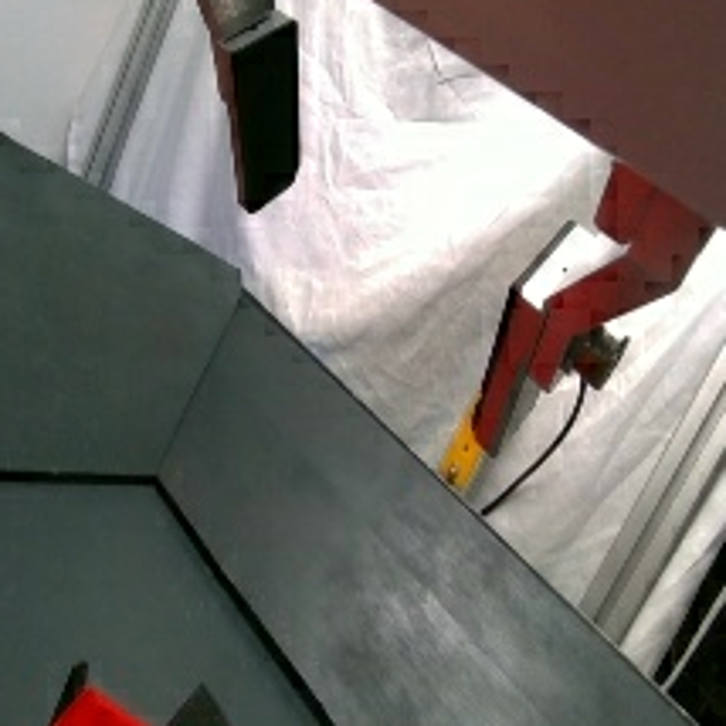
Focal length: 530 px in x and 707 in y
1. The spot at pixel (480,707) further away than the spot at pixel (249,22)? (Y/N)
Y
2. Guess how far the spot at pixel (398,714) is from the lens.
402 mm
3. What is the distance between the camera and the spot at pixel (575,676)?
428 mm
4. Could you figure out which of the spot at pixel (520,340) and the spot at pixel (198,368) is farther away?
The spot at pixel (198,368)
